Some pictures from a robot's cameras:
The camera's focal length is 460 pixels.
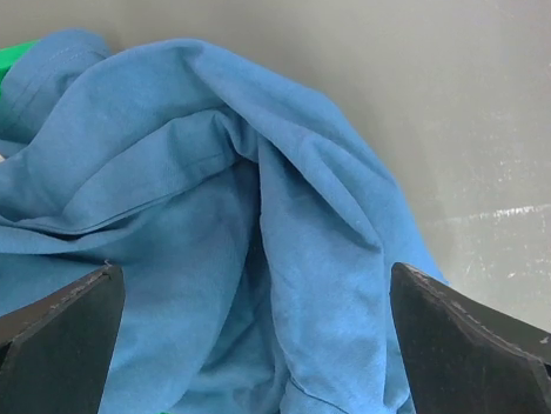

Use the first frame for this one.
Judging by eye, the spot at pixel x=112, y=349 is 0.13 metres from the camera.
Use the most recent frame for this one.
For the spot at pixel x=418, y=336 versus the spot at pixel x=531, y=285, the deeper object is the spot at pixel x=531, y=285.
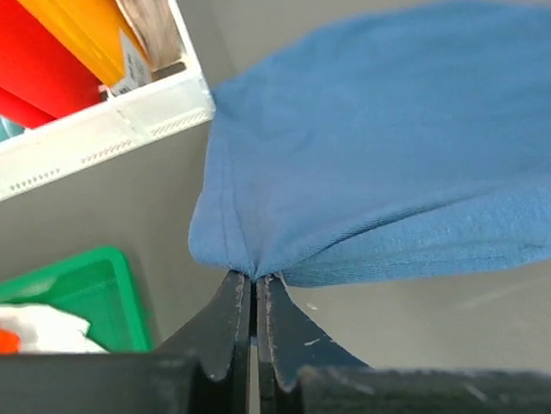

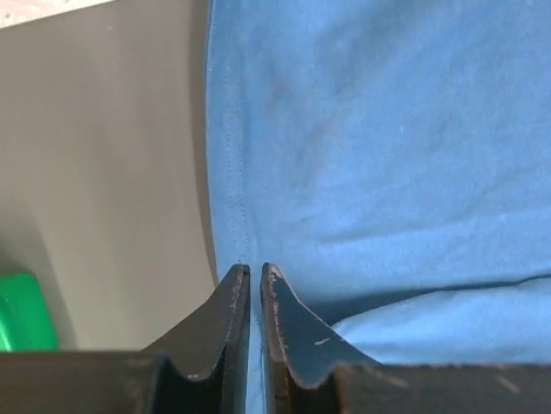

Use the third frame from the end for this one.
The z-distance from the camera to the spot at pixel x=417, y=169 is 0.30 metres.
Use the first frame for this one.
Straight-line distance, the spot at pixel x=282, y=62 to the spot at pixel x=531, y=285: 0.22 metres.
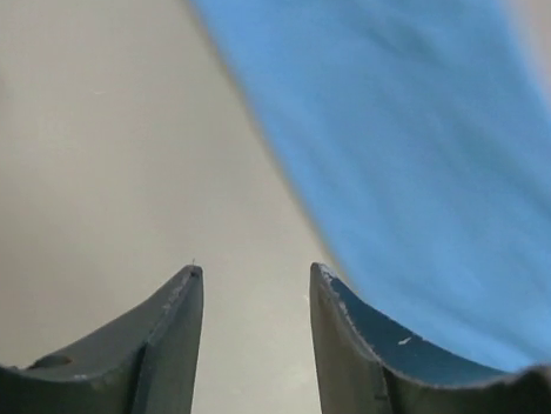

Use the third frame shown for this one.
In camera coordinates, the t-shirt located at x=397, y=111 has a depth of 0.23 metres.
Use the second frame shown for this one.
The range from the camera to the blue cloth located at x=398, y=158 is 0.45 metres.
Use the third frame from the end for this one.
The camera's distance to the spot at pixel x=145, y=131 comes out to 0.46 metres.
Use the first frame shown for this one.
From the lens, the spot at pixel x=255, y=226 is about 0.26 metres away.
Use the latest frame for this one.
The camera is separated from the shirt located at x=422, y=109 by 0.33 metres.
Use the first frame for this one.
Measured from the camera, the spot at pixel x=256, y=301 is 0.26 metres away.
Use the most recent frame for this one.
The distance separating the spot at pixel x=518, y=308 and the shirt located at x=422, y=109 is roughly 0.16 metres.
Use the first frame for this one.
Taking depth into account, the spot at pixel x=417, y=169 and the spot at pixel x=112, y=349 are 0.23 metres apart.
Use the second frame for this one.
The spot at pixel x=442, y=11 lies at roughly 0.49 metres from the camera.
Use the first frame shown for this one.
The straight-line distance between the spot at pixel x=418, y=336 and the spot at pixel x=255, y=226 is 0.15 metres.
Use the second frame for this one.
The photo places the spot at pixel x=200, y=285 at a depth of 0.44 metres.
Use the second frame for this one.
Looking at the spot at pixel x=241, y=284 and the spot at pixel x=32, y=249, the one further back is the spot at pixel x=32, y=249.
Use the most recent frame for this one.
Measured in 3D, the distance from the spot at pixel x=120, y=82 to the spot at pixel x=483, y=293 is 0.30 metres.
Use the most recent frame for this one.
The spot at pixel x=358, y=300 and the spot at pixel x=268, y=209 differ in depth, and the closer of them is the spot at pixel x=358, y=300.
